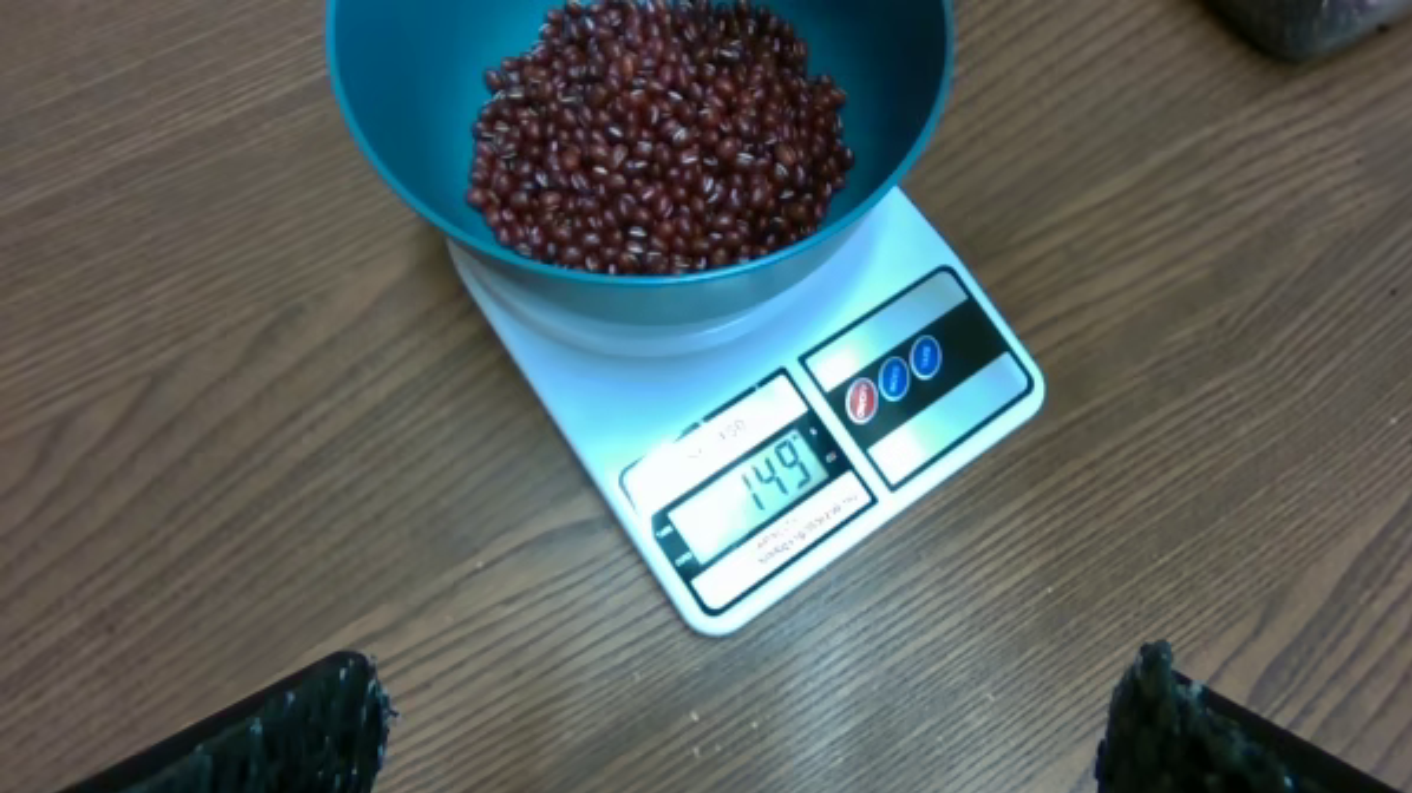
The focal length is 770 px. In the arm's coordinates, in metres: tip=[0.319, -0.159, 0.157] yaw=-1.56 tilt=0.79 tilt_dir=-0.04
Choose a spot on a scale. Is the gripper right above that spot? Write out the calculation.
Scale: pixel (763, 426)
Where the gripper would land: (728, 695)
Gap right in the picture ≈ 0.010 m
Gap up in the picture ≈ 0.086 m
Picture right, in the arm's axes = (cos(yaw), sin(yaw)) = (cos(-1.56), sin(-1.56)) = (0.011, -1.000)
Picture up, in the arm's axes = (-sin(yaw), cos(yaw)) = (1.000, 0.011)
Move = gap right * picture right + gap up * picture up = 0.010 * (0.011, -1.000) + 0.086 * (1.000, 0.011) = (0.086, -0.009) m
New position = tip + move = (0.319, -0.159) + (0.086, -0.009) = (0.405, -0.168) m
Distance to move = sqrt(0.086^2 + (-0.009)^2) = 0.086 m
Lined up (within 0.02 m)? 0.086 >= 0.02, so no
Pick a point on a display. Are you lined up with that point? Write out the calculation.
Display: pixel (763, 485)
Where the gripper would land: (728, 695)
Gap right in the picture ≈ 0.010 m
Gap up in the picture ≈ 0.066 m
Picture right, in the arm's axes = (cos(yaw), sin(yaw)) = (cos(-1.56), sin(-1.56)) = (0.011, -1.000)
Picture up, in the arm's axes = (-sin(yaw), cos(yaw)) = (1.000, 0.011)
Move = gap right * picture right + gap up * picture up = 0.010 * (0.011, -1.000) + 0.066 * (1.000, 0.011) = (0.066, -0.009) m
New position = tip + move = (0.319, -0.159) + (0.066, -0.009) = (0.385, -0.168) m
Distance to move = sqrt(0.066^2 + (-0.009)^2) = 0.067 m
Lined up (within 0.02 m)? 0.067 >= 0.02, so no
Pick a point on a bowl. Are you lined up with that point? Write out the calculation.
Bowl: pixel (412, 48)
Where the gripper would land: (728, 695)
Gap right in the picture ≈ -0.099 m
Gap up in the picture ≈ 0.181 m
Picture right, in the arm's axes = (cos(yaw), sin(yaw)) = (cos(-1.56), sin(-1.56)) = (0.011, -1.000)
Picture up, in the arm's axes = (-sin(yaw), cos(yaw)) = (1.000, 0.011)
Move = gap right * picture right + gap up * picture up = -0.099 * (0.011, -1.000) + 0.181 * (1.000, 0.011) = (0.180, 0.101) m
New position = tip + move = (0.319, -0.159) + (0.180, 0.101) = (0.499, -0.058) m
Distance to move = sqrt(0.180^2 + 0.101^2) = 0.206 m
Lined up (within 0.02 m)? 0.206 >= 0.02, so no
